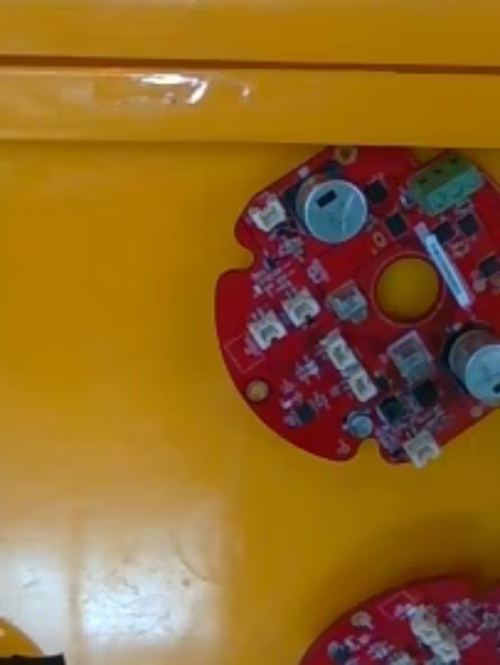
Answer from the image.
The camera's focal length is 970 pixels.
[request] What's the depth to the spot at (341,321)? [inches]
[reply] The camera is 10.4 in from the spot at (341,321).
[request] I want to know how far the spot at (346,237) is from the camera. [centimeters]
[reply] It's 24.8 cm away.
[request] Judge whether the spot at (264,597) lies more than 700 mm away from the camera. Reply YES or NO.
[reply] NO
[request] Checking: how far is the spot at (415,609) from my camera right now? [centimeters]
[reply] About 29.7 cm from the camera.
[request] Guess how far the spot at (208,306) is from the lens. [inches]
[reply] Approximately 10.8 in.
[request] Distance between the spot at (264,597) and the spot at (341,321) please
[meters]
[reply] I get 0.102 m.
